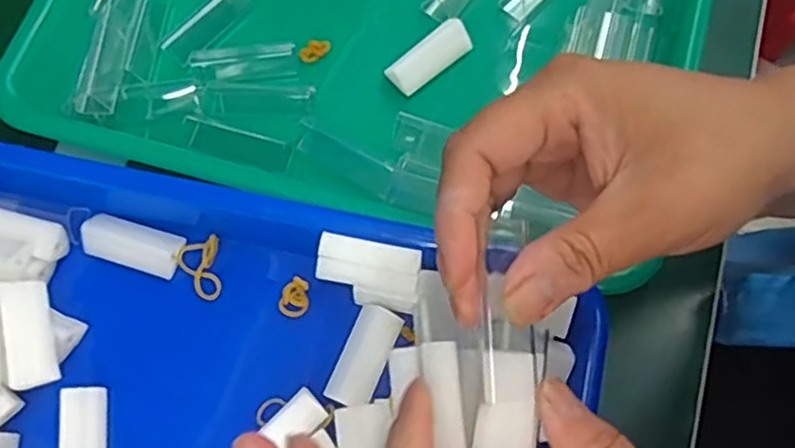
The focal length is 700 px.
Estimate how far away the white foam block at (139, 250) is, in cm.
33.4
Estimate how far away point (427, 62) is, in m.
0.356
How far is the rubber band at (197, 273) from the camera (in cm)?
33.2
